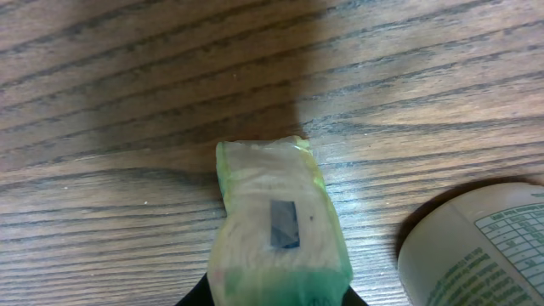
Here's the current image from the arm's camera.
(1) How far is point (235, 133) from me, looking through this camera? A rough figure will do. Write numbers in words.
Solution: eighty-three millimetres
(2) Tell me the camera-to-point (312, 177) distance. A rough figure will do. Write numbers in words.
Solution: eighty millimetres
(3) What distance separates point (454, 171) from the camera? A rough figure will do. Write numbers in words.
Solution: ninety-three millimetres
